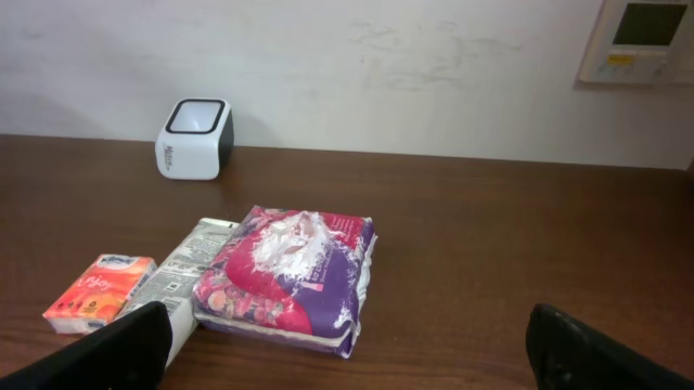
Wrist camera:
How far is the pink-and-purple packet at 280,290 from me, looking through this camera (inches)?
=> Close to 10.1 in.
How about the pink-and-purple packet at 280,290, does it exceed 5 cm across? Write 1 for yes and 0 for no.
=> 1
